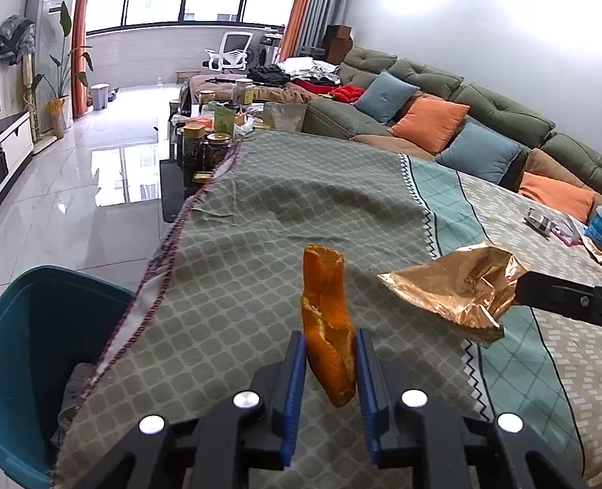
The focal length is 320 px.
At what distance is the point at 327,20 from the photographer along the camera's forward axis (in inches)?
119.69

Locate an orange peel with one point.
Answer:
[326,324]

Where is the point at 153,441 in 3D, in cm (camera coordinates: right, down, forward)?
(-3.7, 4.7, 5.9)

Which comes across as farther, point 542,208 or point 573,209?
point 573,209

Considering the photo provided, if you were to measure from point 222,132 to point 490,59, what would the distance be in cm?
189.7

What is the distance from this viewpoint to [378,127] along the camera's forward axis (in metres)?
1.900

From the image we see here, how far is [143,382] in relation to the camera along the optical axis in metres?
0.130

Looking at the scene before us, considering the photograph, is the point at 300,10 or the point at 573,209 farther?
the point at 300,10

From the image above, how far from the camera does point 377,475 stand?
0.116 m

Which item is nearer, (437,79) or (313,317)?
(313,317)

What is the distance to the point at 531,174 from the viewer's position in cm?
125.5

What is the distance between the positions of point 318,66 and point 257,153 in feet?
9.293

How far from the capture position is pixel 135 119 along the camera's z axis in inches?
101.50

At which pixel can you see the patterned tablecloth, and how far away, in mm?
(291, 207), 280 mm

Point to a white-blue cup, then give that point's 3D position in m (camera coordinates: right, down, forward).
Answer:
(601, 223), at (0.553, -0.050, 0.384)

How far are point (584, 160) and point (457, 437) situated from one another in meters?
1.786

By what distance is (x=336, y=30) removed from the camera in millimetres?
2923

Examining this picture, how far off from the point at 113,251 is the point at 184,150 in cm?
59.6

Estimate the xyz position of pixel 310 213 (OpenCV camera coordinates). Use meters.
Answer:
(0.008, -0.027, 0.281)

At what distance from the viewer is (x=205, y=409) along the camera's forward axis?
0.125 m
